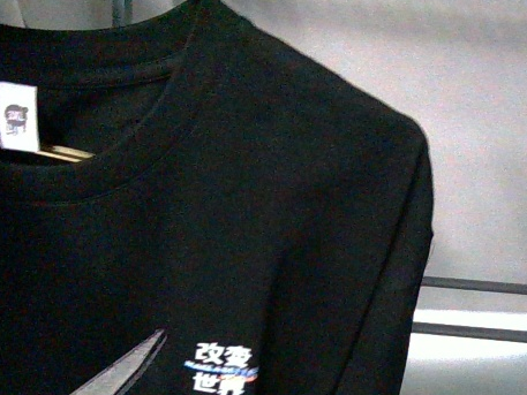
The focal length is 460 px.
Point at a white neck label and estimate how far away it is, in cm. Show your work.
Location: (17, 116)
Opposite edges: (16, 83), (19, 150)
Span in pixels = √((19 − 16)² + (150 − 83)²) = 67 px
Actual span ≈ 3.2 cm
Depth = focal length × actual span ÷ span in pixels = 460 × 3.2 ÷ 67 = 22.0 cm
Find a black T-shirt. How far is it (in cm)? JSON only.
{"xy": [234, 212], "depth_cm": 25.2}
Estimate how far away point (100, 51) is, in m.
0.23
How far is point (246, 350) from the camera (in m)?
0.30
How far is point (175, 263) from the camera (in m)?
0.26
